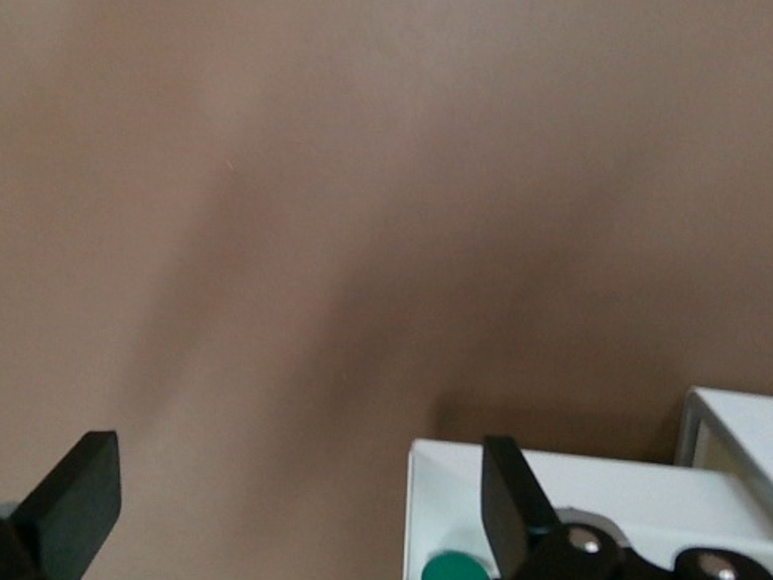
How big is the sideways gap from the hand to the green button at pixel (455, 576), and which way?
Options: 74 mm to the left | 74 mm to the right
74 mm to the right
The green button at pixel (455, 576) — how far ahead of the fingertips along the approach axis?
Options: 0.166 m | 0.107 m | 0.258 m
0.166 m
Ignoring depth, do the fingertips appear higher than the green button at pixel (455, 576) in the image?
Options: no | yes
yes
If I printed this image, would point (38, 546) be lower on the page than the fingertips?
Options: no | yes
yes
